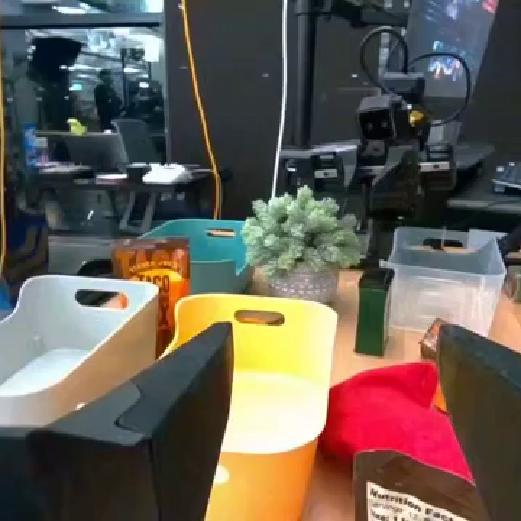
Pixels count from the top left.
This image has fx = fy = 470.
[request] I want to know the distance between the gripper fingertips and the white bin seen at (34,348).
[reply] 0.432 m.
